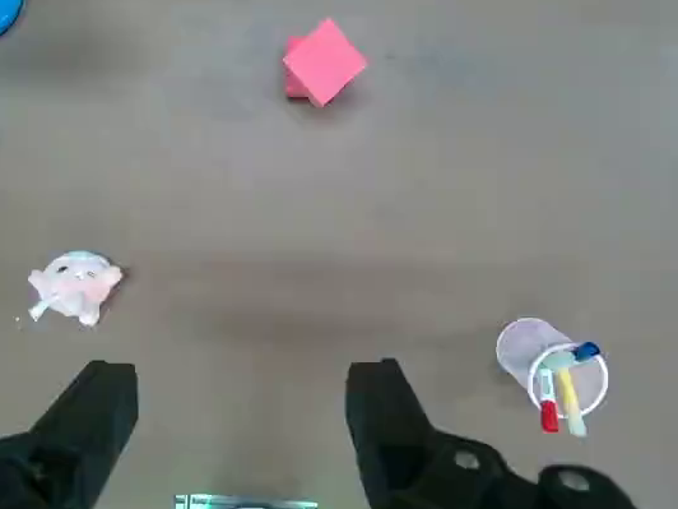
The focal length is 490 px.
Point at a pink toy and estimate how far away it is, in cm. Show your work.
Position in the image: (74, 286)
Edge pixels: (30, 282), (111, 291)
Size in pixels = sqrt((111 - 30)**2 + (291 - 282)**2) = 81 px
Real size ~ 9.1 cm
Depth = focal length * real size / size in pixels = 490 * 9.1 / 81 = 55.0 cm
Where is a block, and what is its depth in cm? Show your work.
Position in the image: (323, 63)
Edge pixels: (299, 83), (348, 42)
Size in pixels = sqrt((348 - 299)**2 + (83 - 42)**2) = 64 px
Real size ~ 6.1 cm
Depth = focal length * real size / size in pixels = 490 * 6.1 / 64 = 46.7 cm
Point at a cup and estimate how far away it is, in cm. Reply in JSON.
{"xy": [553, 370], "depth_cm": 53.7}
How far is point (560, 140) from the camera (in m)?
0.608
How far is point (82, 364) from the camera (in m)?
0.655
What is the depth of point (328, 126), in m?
0.608
